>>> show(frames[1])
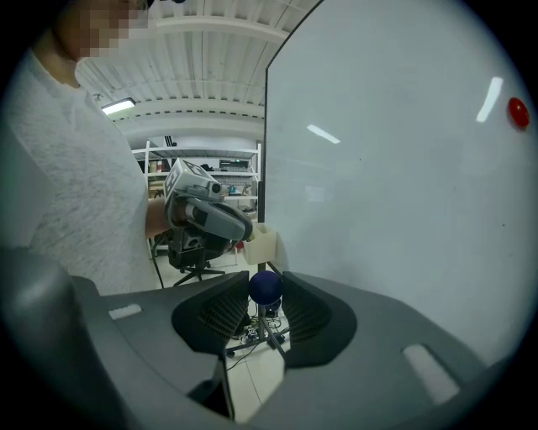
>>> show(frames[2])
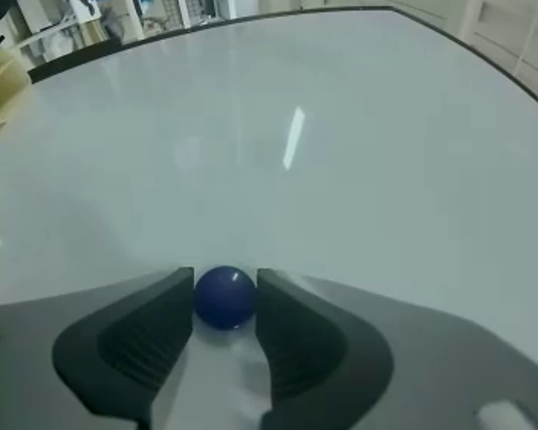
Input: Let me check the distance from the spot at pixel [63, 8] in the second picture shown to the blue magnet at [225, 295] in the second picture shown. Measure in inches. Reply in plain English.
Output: The distance from the spot at pixel [63, 8] in the second picture shown to the blue magnet at [225, 295] in the second picture shown is 92.8 in.
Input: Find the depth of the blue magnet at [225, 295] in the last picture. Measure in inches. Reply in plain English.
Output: The estimated depth of the blue magnet at [225, 295] in the last picture from the camera is 4.1 in.
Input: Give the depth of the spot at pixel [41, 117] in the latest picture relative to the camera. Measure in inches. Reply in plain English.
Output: The z-distance from the camera to the spot at pixel [41, 117] in the latest picture is 6.8 in.
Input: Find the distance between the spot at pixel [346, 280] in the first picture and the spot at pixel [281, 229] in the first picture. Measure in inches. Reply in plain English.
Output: The Euclidean distance from the spot at pixel [346, 280] in the first picture to the spot at pixel [281, 229] in the first picture measures 8.9 in.
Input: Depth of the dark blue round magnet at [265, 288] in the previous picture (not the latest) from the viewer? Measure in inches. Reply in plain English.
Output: The camera is separated from the dark blue round magnet at [265, 288] in the previous picture (not the latest) by 3.8 in.
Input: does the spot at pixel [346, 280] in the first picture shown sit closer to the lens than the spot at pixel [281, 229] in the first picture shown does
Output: yep
